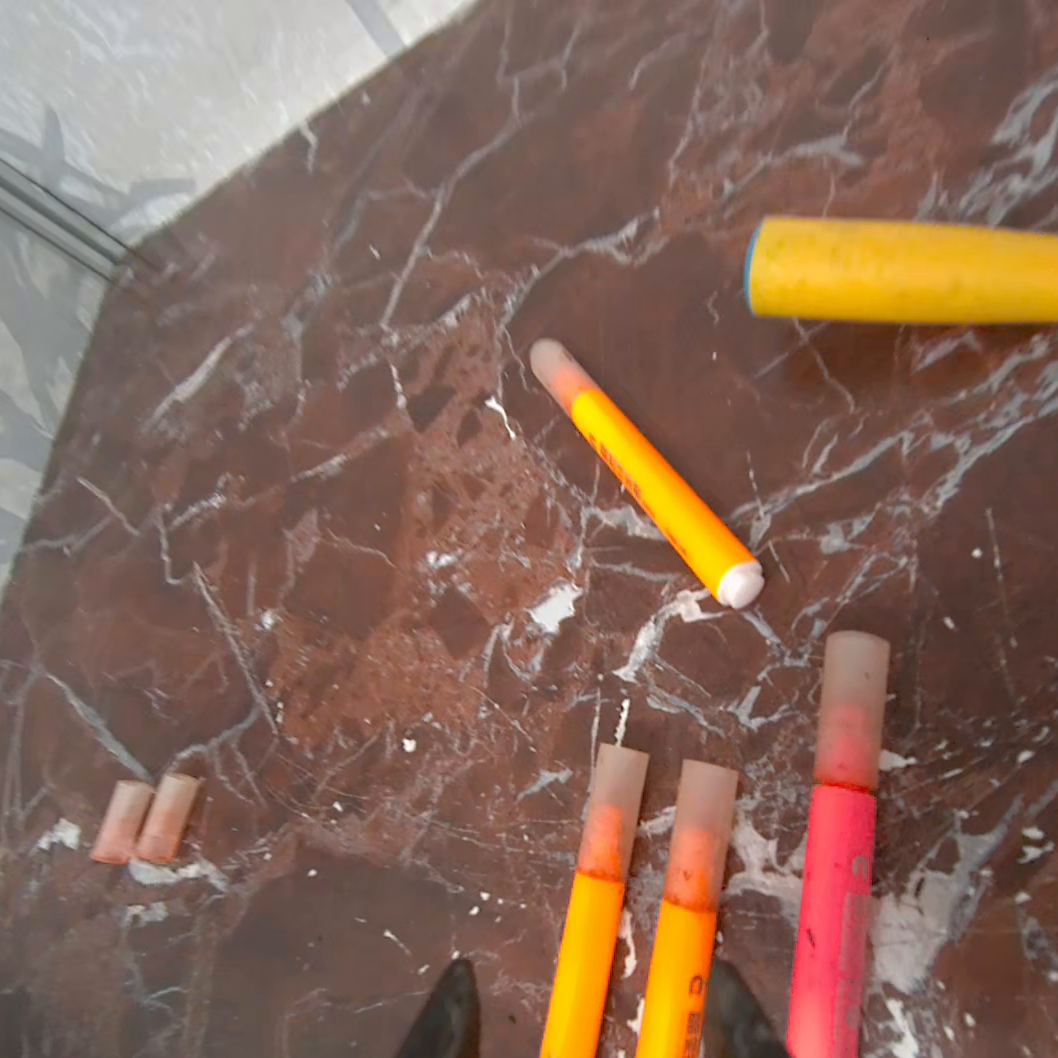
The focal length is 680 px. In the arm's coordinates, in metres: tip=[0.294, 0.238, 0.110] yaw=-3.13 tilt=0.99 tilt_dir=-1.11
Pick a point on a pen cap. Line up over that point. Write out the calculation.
Pen cap: pixel (856, 652)
Going straight down, the gripper lands at: (789, 948)
Offset right in the picture ≈ 0.029 m
Offset up in the picture ≈ 0.065 m
Picture right, in the arm's axes = (cos(yaw), sin(yaw)) = (cos(-3.13), sin(-3.13)) = (-1.000, -0.012)
Picture up, in the arm's axes = (-sin(yaw), cos(yaw)) = (0.012, -1.000)
Move = offset right · picture right + offset up · picture up = 0.029 · (-1.000, -0.012) + 0.065 · (0.012, -1.000) = (-0.028, -0.065) m
New position = tip + move = (0.294, 0.238) + (-0.028, -0.065) = (0.266, 0.173) m
Length of the move = √((-0.028)² + (-0.065)²) = 0.071 m
Lined up already (within 0.02 m)? 0.071 ≥ 0.02, so no
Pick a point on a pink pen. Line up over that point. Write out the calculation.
Pink pen: pixel (836, 893)
Going straight down, the gripper lands at: (789, 948)
Offset right in the picture ≈ 0.016 m
Offset up in the picture ≈ 0.012 m
Picture right, in the arm's axes = (cos(yaw), sin(yaw)) = (cos(-3.13), sin(-3.13)) = (-1.000, -0.012)
Picture up, in the arm's axes = (-sin(yaw), cos(yaw)) = (0.012, -1.000)
Move = offset right · picture right + offset up · picture up = 0.016 · (-1.000, -0.012) + 0.012 · (0.012, -1.000) = (-0.016, -0.012) m
New position = tip + move = (0.294, 0.238) + (-0.016, -0.012) = (0.278, 0.226) m
Length of the move = √((-0.016)² + (-0.012)²) = 0.02000 m
Lined up already (within 0.02 m)? 0.02000 ≥ 0.02, so no
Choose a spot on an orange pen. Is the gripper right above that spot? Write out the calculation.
Orange pen: pixel (696, 531)
Going straight down, the gripper lands at: (789, 948)
Offset right in the picture ≈ -0.011 m
Offset up in the picture ≈ 0.108 m
Picture right, in the arm's axes = (cos(yaw), sin(yaw)) = (cos(-3.13), sin(-3.13)) = (-1.000, -0.012)
Picture up, in the arm's axes = (-sin(yaw), cos(yaw)) = (0.012, -1.000)
Move = offset right · picture right + offset up · picture up = -0.011 · (-1.000, -0.012) + 0.108 · (0.012, -1.000) = (0.012, -0.108) m
New position = tip + move = (0.294, 0.238) + (0.012, -0.108) = (0.306, 0.130) m
Length of the move = √(0.012² + (-0.108)²) = 0.109 m
Lined up (within 0.02 m)? 0.109 ≥ 0.02, so no
